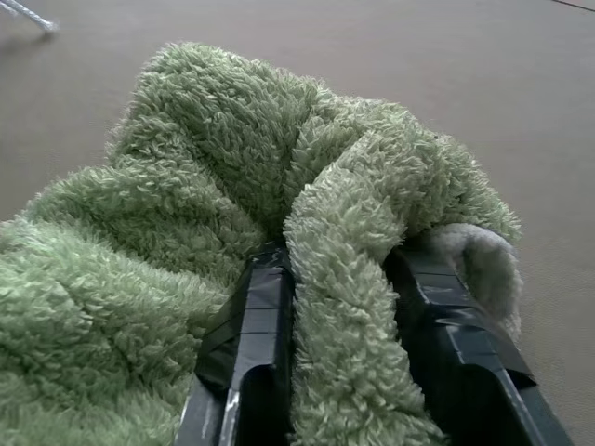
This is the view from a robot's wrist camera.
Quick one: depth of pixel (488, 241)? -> I'd say 7.8 cm.
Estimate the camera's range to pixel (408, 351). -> 6.3 cm, roughly.
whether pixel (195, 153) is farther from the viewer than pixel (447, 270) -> yes
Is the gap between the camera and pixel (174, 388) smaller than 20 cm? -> yes
